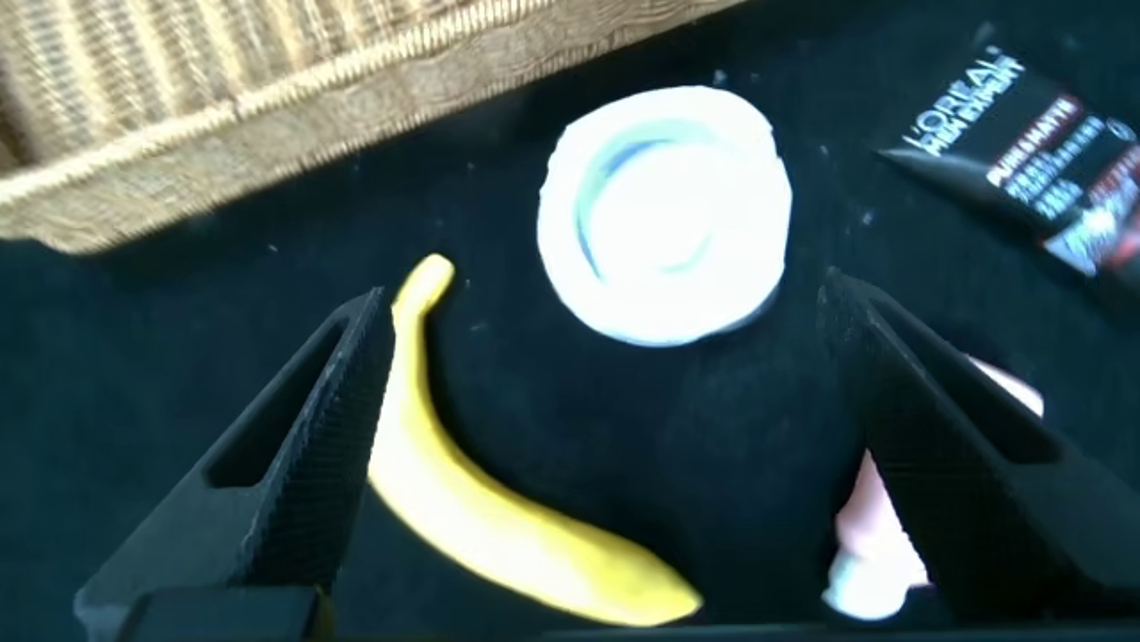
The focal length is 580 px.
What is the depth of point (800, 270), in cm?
25.6
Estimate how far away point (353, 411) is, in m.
0.099
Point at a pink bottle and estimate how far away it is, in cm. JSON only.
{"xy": [877, 567], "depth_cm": 23.4}
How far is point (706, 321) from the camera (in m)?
0.226
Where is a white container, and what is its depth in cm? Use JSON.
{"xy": [667, 189], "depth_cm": 23.0}
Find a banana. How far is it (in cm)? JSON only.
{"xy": [531, 550], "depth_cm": 22.8}
